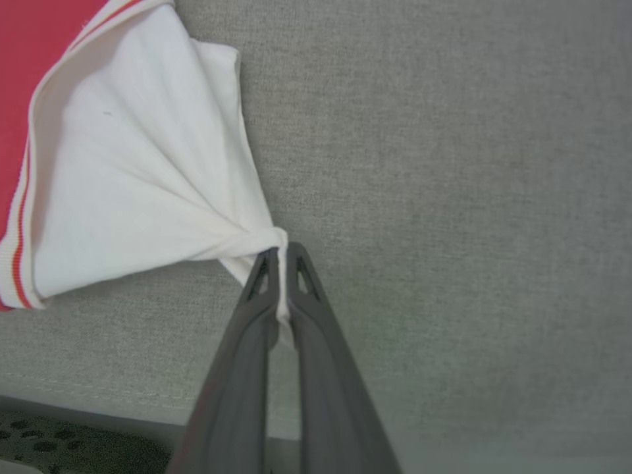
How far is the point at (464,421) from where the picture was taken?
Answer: The camera is separated from the point at (464,421) by 16.5 cm.
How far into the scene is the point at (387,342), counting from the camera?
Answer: The image puts the point at (387,342) at a depth of 16.3 cm.
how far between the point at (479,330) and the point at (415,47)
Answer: In the real scene, the point at (479,330) and the point at (415,47) are separated by 14.6 cm, point to point.
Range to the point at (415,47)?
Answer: The z-distance from the camera to the point at (415,47) is 16.7 cm.
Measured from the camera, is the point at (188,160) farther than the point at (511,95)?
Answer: No
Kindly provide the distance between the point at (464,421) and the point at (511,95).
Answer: The 3D distance between the point at (464,421) and the point at (511,95) comes to 16.5 cm.
